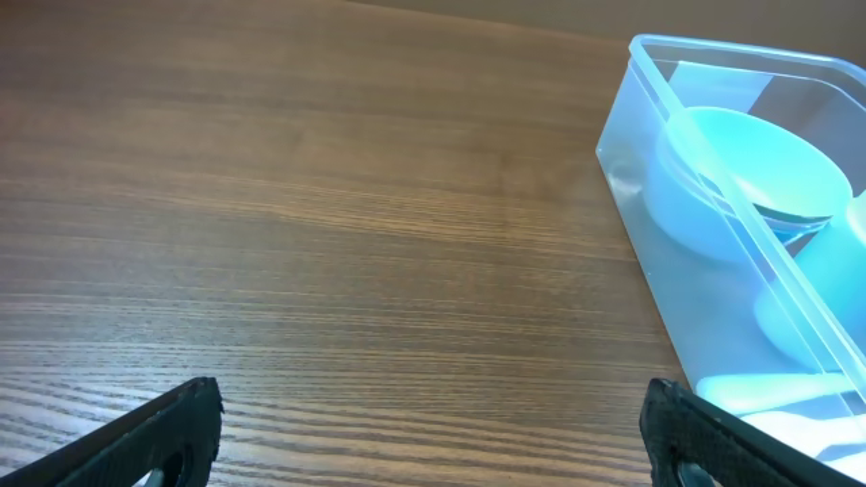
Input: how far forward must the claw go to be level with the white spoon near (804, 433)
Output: 4.6 cm
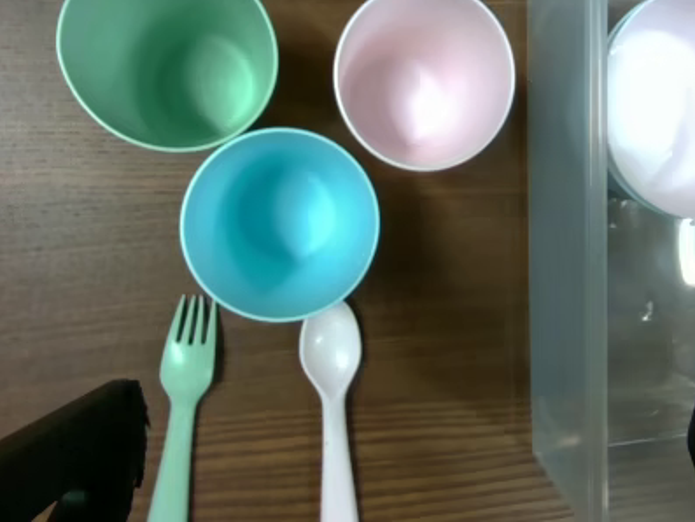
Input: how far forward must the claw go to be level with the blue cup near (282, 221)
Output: 19.6 cm
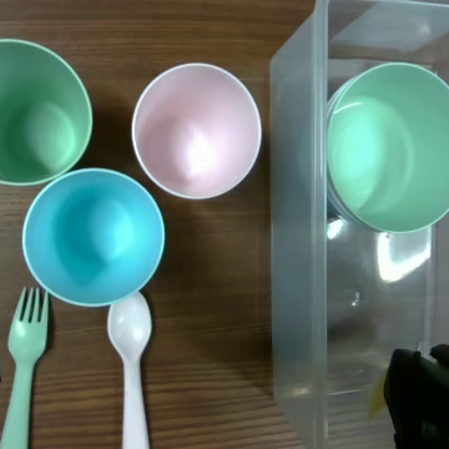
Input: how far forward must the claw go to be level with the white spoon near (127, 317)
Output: 17.4 cm
